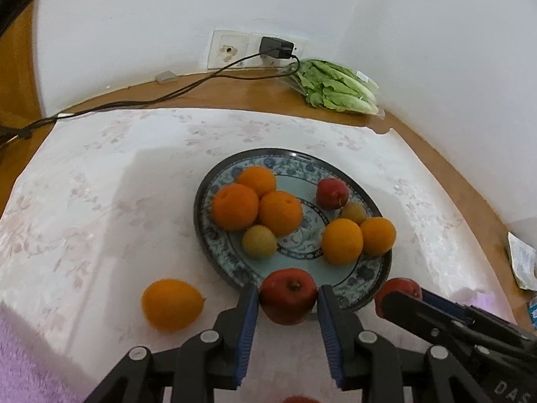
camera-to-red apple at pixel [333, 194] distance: 0.21 meters.
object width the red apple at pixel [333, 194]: 0.03 meters.
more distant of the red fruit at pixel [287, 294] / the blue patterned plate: The blue patterned plate.
